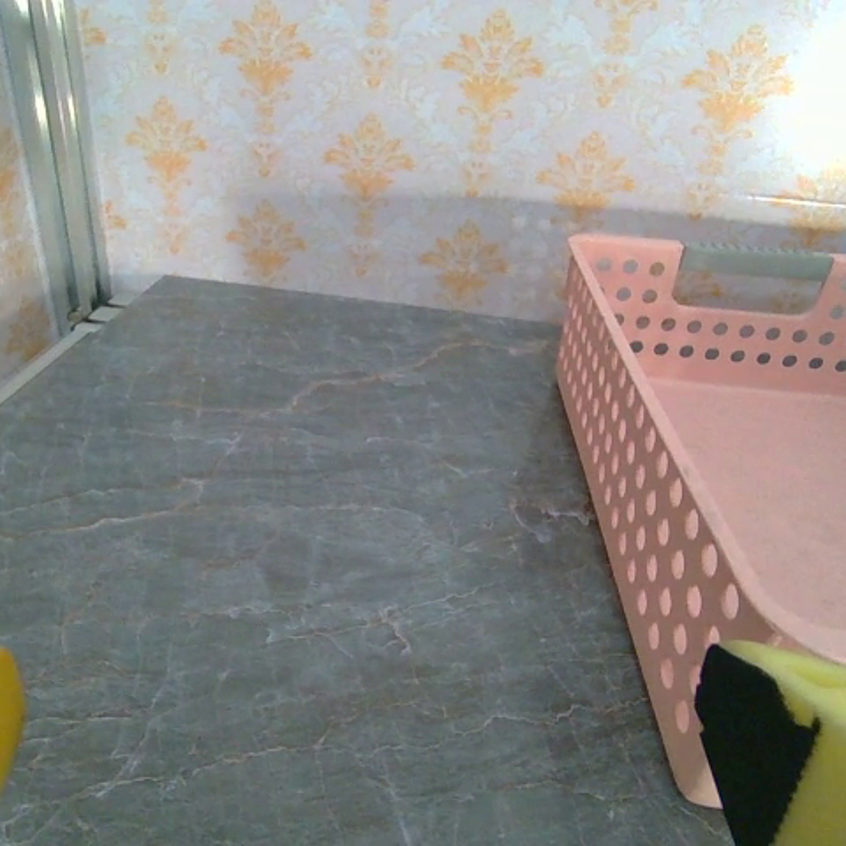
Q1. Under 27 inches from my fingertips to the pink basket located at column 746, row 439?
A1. yep

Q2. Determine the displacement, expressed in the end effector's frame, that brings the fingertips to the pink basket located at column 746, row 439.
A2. right by 8.1 inches, then down by 3.6 inches, then forward by 10.0 inches

